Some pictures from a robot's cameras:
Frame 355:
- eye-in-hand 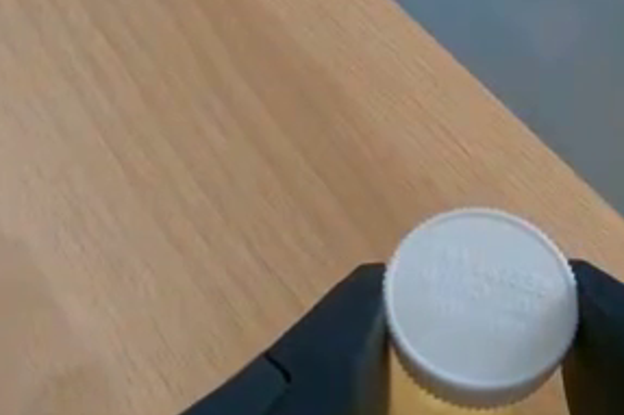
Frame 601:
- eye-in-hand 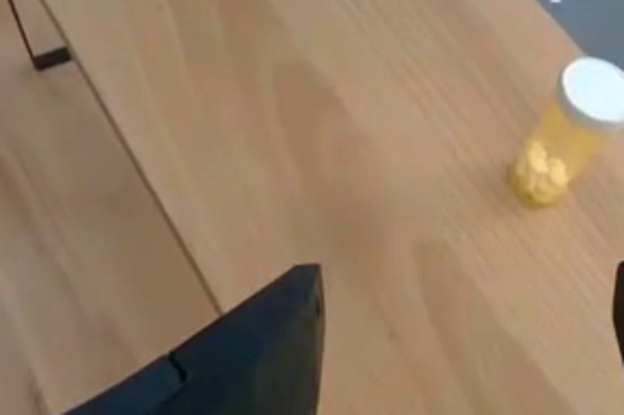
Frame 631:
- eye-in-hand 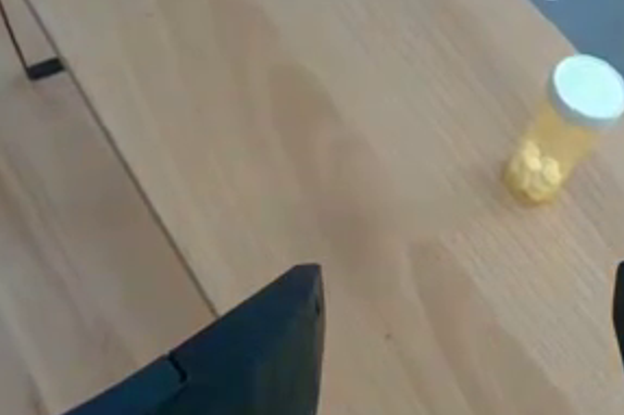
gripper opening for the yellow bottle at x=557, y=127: 2 cm
